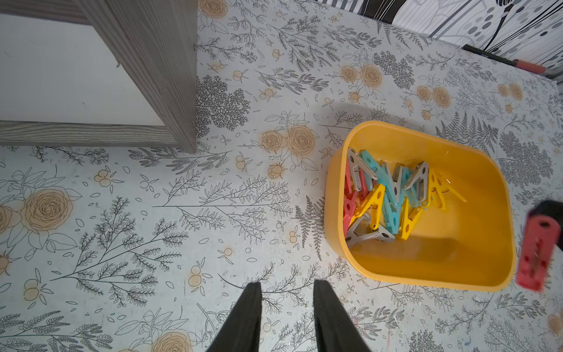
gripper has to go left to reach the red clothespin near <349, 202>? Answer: no
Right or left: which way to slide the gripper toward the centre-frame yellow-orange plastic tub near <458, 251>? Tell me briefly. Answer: From what I can see, right.
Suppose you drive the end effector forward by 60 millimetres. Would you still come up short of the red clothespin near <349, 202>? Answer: yes
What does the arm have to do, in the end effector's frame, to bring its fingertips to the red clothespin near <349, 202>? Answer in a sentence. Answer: Using the gripper's own axes, the move from the fingertips to the red clothespin near <349, 202> is 83 millimetres right, 52 millimetres down and 146 millimetres forward.
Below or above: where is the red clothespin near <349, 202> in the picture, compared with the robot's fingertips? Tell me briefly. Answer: In the picture, the red clothespin near <349, 202> is above the robot's fingertips.
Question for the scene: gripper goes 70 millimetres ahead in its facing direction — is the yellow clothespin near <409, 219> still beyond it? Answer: yes
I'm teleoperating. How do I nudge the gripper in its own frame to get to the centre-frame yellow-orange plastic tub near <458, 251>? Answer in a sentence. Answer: The gripper should go 262 millimetres right, 139 millimetres down and 153 millimetres forward.
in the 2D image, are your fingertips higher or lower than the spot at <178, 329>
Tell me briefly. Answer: In the 2D image, the fingertips appear higher than the spot at <178, 329>.
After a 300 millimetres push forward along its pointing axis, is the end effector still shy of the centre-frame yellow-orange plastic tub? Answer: no
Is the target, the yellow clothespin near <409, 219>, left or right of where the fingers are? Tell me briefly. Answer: Hmm, right.
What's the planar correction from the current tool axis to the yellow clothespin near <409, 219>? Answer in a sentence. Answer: To line the gripper up with the yellow clothespin near <409, 219> in its own frame, it should move 176 millimetres right and 87 millimetres down.
